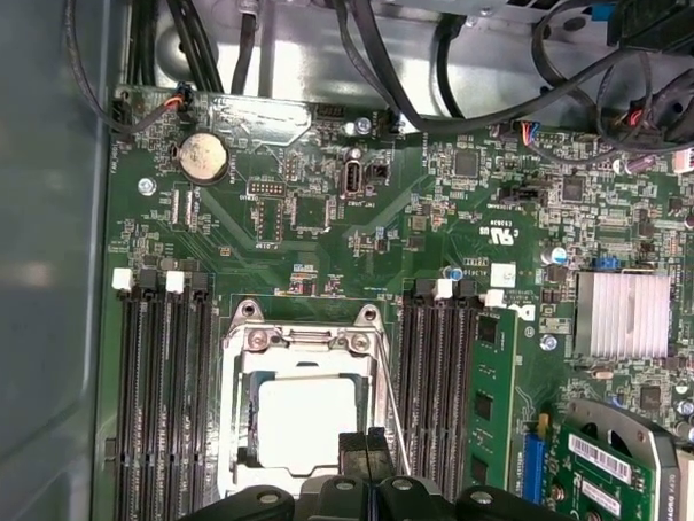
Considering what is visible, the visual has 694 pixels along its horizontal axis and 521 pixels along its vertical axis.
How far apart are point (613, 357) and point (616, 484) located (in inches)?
2.68

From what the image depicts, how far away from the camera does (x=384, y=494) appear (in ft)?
0.337

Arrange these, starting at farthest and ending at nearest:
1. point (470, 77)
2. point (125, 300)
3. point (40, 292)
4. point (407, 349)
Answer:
point (470, 77) → point (407, 349) → point (125, 300) → point (40, 292)

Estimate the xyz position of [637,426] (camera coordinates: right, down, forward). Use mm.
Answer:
(109, 62, 170)

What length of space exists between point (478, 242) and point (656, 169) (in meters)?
0.108

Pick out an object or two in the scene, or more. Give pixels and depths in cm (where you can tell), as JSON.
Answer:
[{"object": "finned heatsink", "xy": [622, 316], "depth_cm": 22.4}, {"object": "cpu cover", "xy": [306, 339], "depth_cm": 20.3}, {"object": "thin wire locking lever", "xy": [396, 412]}, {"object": "expansion card", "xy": [615, 473], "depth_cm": 17.4}]

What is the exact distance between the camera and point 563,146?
23.2 centimetres

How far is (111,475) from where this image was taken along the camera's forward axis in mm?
192

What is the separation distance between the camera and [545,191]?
0.228 meters

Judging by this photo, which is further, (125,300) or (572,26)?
(572,26)

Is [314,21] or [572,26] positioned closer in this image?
[314,21]

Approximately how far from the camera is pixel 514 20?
24.1 centimetres

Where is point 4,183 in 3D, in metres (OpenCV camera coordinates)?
(-0.094, -0.021, 0.121)

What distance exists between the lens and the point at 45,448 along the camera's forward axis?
0.153m

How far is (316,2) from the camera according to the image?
22.4cm

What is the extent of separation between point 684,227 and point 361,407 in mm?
196

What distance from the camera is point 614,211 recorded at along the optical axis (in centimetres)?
23.6

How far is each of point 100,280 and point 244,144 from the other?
86mm
